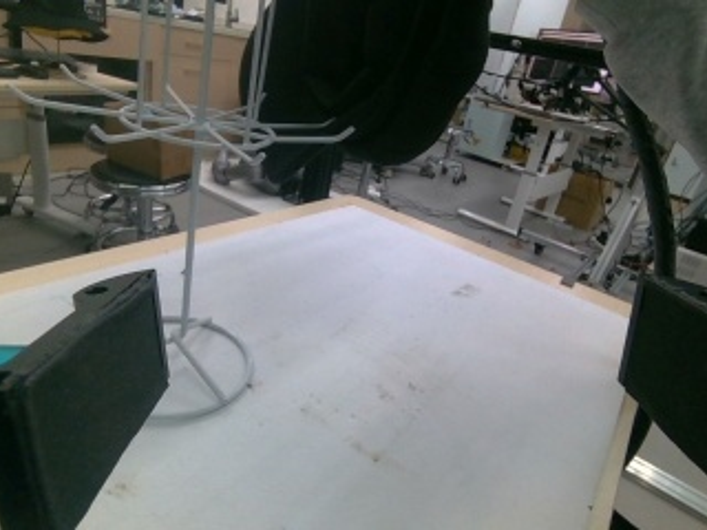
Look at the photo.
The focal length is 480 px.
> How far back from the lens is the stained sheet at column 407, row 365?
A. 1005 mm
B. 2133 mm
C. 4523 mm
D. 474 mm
D
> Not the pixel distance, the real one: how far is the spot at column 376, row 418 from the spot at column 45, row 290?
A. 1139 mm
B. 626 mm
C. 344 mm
C
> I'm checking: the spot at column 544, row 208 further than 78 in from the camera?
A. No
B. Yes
B
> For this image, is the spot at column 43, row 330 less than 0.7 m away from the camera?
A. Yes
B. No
A
